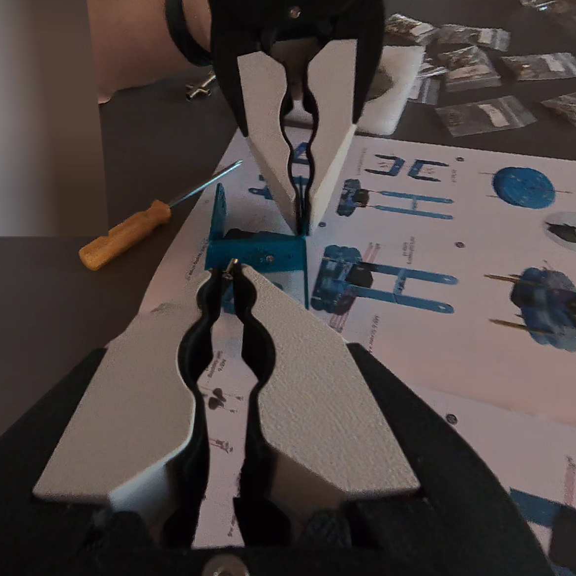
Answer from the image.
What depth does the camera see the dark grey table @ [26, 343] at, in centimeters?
Approximately 21.8 centimeters
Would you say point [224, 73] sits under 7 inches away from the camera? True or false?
False
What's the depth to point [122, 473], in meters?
Approximately 0.062 meters
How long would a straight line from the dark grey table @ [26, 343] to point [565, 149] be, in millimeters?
Approximately 400 millimeters
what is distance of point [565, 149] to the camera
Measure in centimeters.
Approximately 33.0 centimeters
